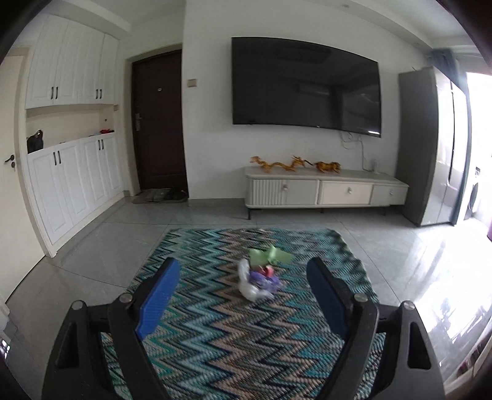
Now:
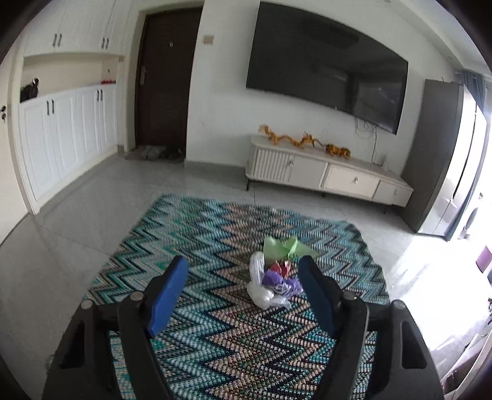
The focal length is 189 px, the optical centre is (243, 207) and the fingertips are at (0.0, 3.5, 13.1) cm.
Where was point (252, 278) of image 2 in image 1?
[240, 278]
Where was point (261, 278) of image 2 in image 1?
[248, 278]
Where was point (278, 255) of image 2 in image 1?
[261, 262]
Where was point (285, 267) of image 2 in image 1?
[267, 269]
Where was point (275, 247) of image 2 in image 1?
[259, 256]
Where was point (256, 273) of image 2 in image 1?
[243, 275]
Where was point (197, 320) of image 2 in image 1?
[201, 330]
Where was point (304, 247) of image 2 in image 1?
[285, 253]
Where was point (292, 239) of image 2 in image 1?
[273, 248]
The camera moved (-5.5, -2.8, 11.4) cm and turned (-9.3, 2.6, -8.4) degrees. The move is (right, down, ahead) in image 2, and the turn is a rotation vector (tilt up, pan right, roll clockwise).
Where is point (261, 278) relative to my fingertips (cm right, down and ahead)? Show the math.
Same point in image 1: (248, 278)
Lens distortion: small
Corrected for the turn = (248, 278) rotated by (9.3, -2.6, 8.4) degrees = (232, 244)
Parallax in y = 244 - 278 = -34 px
Pixels from centre = 244 - 207 = 37 px
Depth = (focal length * move down - pixels from centre * move ahead) / parallax = (189 * (-2.8) - 37 * 11.4) / (-34) = (-529.2 - 421.8) / (-34) = -951 / (-34) = 28.0 cm
Right of the camera ≈ 2.8 cm
Down from the camera ≈ 11.0 cm
From the fingertips = (right, down, depth) - fingertips = (2.8, 11.0, 28.0) - (0.0, 3.5, 13.1) = (2.8, 7.5, 14.9) cm
If I closed now, would that point be between the fingertips? no
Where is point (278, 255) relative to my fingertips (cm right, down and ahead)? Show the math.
Same point in image 1: (261, 262)
Lens distortion: small
Corrected for the turn = (261, 262) rotated by (9.3, -2.6, 8.4) degrees = (246, 231)
Parallax in x = 246 - 278 = -32 px
Pixels from centre = 246 - 243 = 3 px
Depth = (focal length * move right - pixels from centre * move ahead) / parallax = (189 * (-5.5) - 3 * 11.4) / (-32) = (-1039.5 - 34.2) / (-32) = -1073.7 / (-32) = 33.6 cm
Right of the camera ≈ 6.4 cm
Down from the camera ≈ 8.9 cm
From the fingertips = (right, down, depth) - fingertips = (6.4, 8.9, 33.6) - (0.0, 3.5, 13.1) = (6.4, 5.4, 20.5) cm
If I closed now, would that point be between the fingertips? no
